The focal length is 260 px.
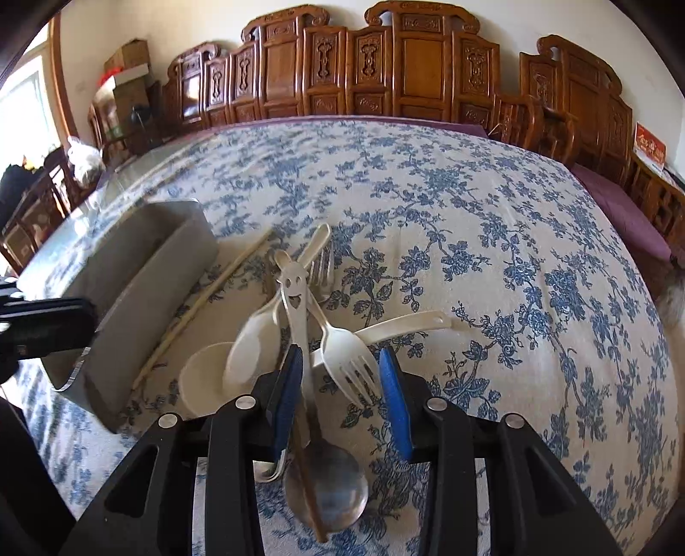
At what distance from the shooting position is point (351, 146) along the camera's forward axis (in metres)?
0.408

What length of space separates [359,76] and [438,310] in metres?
1.256

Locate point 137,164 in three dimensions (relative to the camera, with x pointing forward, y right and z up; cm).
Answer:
(63.1, -70.3, 43.2)

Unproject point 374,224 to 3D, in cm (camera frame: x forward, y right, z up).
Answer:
(25.1, 3.2, 6.3)

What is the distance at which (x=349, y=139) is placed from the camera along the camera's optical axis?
43.8 centimetres

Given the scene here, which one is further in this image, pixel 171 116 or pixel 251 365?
pixel 171 116

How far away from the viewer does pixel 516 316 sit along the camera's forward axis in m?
0.170

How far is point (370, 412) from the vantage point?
0.138 metres

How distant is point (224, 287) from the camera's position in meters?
0.210

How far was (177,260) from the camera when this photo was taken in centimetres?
18.6

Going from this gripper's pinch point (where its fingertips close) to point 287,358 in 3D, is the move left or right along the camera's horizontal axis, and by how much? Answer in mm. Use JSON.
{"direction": "left", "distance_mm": 24}

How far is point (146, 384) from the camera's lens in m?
0.150

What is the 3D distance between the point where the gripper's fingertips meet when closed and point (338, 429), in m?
0.042

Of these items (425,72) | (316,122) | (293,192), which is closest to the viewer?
(293,192)

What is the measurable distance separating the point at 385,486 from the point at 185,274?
215 mm

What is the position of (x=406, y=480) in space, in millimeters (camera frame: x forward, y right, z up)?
(110, 35, -102)

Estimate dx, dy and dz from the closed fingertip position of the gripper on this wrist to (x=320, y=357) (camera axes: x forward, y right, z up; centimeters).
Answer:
(1.4, -1.2, -0.2)

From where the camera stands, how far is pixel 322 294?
19.7cm

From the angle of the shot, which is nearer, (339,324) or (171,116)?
(339,324)

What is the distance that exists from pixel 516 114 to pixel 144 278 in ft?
3.099

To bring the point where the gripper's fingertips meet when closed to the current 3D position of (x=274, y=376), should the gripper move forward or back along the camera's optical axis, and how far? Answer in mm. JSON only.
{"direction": "back", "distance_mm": 33}

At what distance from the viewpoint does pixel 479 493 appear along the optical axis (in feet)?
0.316

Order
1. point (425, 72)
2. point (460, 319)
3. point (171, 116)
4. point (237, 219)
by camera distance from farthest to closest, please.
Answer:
point (171, 116) → point (425, 72) → point (237, 219) → point (460, 319)

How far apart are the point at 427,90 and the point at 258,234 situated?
1131mm

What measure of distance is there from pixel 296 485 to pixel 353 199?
272 mm

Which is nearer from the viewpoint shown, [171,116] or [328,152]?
[328,152]

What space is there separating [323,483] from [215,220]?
289 millimetres
